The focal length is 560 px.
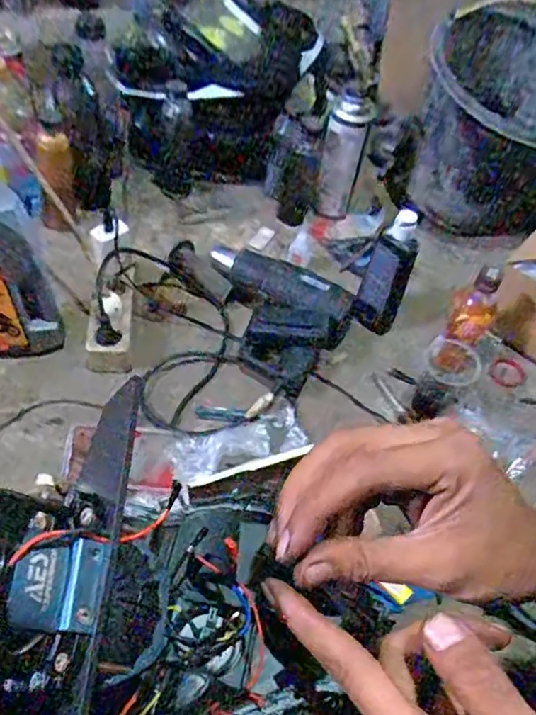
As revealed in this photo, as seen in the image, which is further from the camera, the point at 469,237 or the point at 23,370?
the point at 469,237

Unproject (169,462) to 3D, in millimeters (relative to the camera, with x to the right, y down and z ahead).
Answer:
(-124, 140, 687)

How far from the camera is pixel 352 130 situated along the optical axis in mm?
942

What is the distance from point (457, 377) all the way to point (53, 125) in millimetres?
648

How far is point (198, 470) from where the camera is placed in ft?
2.262

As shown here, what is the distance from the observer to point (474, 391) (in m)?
0.816

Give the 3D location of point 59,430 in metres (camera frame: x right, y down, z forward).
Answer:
(-0.265, 0.103, 0.705)

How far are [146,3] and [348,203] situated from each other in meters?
0.510

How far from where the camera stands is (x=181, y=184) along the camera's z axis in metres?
1.061

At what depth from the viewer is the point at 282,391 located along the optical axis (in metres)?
0.777

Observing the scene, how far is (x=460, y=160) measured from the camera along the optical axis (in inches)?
40.18

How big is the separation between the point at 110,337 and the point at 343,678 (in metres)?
0.621

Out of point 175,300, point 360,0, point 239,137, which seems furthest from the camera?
point 360,0

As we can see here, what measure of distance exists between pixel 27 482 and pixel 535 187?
0.899 m

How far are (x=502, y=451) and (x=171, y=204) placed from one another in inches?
25.25

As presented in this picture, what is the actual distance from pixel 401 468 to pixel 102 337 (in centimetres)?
58.0

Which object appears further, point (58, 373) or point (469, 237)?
point (469, 237)

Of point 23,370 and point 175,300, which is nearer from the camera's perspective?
point 23,370

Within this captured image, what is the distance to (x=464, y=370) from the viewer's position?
2.698 feet

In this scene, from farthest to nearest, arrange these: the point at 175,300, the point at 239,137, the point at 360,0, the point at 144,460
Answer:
the point at 360,0 > the point at 239,137 > the point at 175,300 > the point at 144,460

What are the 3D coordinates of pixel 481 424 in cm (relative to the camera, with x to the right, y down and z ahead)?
(28.7, 10.6, 78.4)

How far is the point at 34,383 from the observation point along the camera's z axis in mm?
748

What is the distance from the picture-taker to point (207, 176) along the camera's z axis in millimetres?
1082
